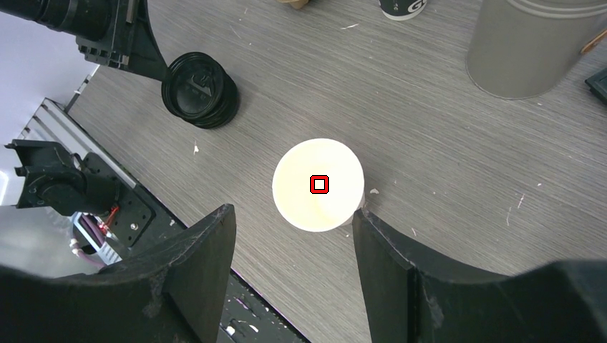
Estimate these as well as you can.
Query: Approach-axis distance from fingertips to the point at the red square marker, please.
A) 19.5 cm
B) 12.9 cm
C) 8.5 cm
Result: B) 12.9 cm
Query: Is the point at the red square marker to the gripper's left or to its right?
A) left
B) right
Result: B) right
